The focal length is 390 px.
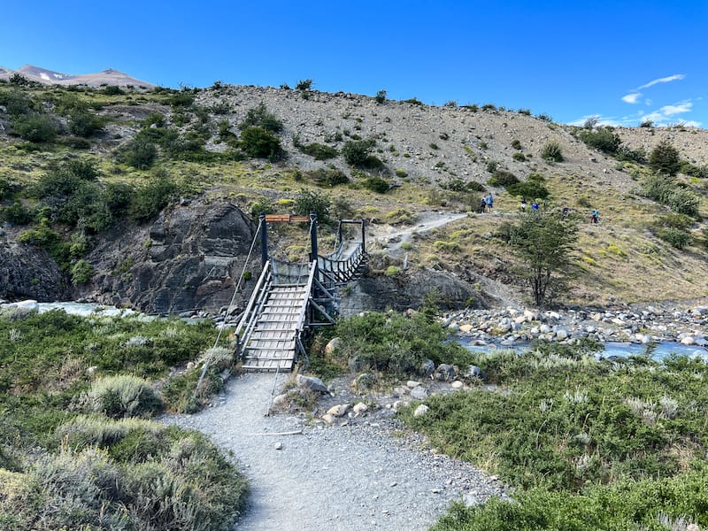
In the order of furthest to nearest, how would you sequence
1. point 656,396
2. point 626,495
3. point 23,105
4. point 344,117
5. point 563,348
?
point 344,117 > point 23,105 > point 563,348 > point 656,396 > point 626,495

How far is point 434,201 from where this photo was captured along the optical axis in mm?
31078

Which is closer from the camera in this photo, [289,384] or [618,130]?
[289,384]

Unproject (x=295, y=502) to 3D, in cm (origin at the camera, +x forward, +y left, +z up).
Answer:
(455, 69, -277)

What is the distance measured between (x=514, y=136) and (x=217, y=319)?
47480 millimetres

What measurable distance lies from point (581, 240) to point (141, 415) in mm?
26677

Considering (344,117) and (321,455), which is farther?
(344,117)

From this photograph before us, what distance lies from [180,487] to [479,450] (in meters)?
3.94

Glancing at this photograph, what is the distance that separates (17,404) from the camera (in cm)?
646

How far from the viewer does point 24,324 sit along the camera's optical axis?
1064cm

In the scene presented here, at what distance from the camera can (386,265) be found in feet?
61.4

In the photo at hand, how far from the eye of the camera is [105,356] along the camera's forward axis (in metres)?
8.88

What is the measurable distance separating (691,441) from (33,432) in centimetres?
920

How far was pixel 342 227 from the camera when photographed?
2386 cm

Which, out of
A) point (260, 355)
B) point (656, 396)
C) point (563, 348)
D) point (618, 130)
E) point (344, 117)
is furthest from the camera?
point (618, 130)

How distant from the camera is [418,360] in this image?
30.2 ft

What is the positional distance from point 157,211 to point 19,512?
19.9 meters

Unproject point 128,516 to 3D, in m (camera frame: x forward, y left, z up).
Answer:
(3.46, 2.00, -2.23)

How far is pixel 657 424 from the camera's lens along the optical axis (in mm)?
5879

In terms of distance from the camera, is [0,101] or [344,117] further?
[344,117]

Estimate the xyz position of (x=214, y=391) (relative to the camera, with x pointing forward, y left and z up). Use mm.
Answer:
(7738, 2774, -2510)

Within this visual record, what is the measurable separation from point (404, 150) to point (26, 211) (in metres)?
33.9

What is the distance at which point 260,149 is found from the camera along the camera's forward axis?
3728cm
